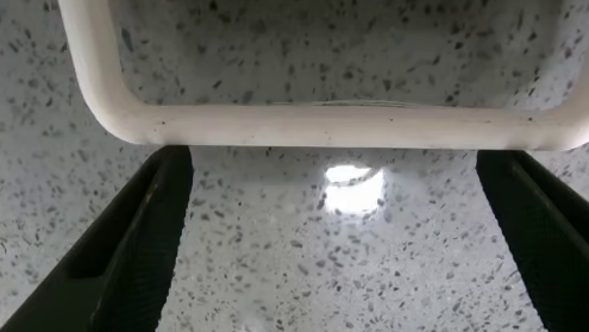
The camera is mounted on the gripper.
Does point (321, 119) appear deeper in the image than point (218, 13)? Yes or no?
No

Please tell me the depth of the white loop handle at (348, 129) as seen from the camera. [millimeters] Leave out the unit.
107

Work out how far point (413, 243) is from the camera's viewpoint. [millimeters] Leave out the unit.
158

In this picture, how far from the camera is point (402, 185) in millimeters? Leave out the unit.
148

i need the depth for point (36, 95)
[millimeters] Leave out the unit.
141

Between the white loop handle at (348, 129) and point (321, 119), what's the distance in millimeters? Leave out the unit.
8

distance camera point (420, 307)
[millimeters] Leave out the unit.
170

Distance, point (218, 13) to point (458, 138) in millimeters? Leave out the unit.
86

